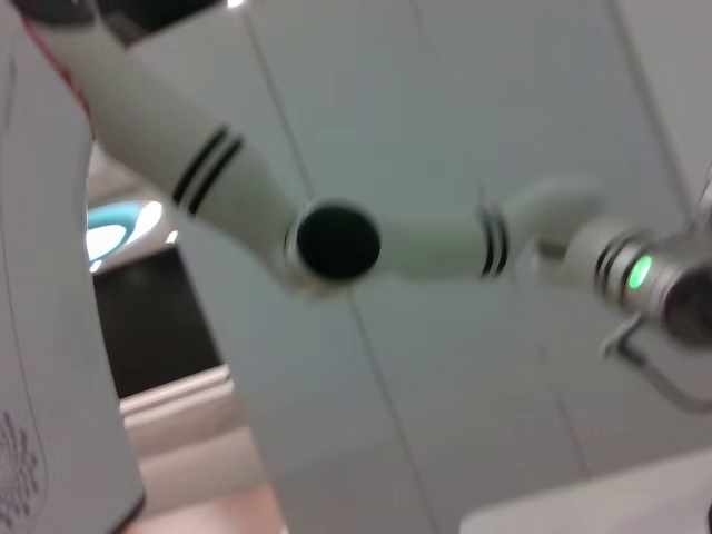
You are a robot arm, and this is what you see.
pixel [289, 368] depth value (m)	1.7
pixel [329, 375] depth (from camera) (m)	1.6
range pixel [335, 185] to pixel [358, 106] (m)	0.2
depth of pixel [224, 27] (m)	1.6
pixel [294, 31] observed depth (m)	1.6
viewer distance to pixel [358, 106] (m)	1.6
pixel [335, 185] distance from viewpoint (m)	1.6
